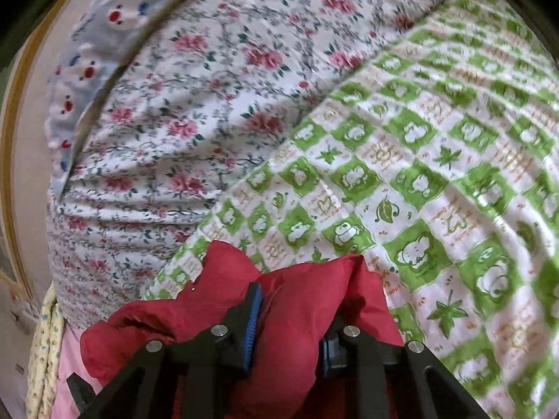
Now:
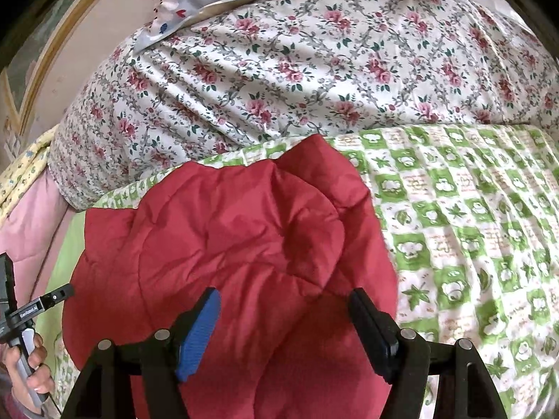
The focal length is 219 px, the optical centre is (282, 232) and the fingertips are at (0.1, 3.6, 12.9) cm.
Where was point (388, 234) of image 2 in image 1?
[379, 248]
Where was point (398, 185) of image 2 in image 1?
[361, 171]
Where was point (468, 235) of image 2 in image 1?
[479, 181]
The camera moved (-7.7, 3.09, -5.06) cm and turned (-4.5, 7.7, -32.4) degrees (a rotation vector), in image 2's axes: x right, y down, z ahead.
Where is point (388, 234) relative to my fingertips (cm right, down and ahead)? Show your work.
Same point in image 1: (379, 248)
Lens distortion: too large to triangulate
Depth by eye ~ 22.3 cm
Right of the camera ~ 11.8 cm
Down from the camera ~ 0.2 cm
Offset = (right, down, depth) - fingertips = (11.8, 0.2, 22.3) - (0.1, 3.6, 12.9) = (11.7, -3.4, 9.4) cm
Between the fingers? no
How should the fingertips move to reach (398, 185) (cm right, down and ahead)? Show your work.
Same point in image 1: (361, 171)
Lens distortion: too large to triangulate
Depth by eye ~ 25.4 cm
Right of the camera ~ 15.2 cm
Down from the camera ~ -6.2 cm
Offset = (right, down, depth) - fingertips = (15.2, -6.2, 25.4) - (0.1, 3.6, 12.9) = (15.1, -9.8, 12.5) cm
Between the fingers? no
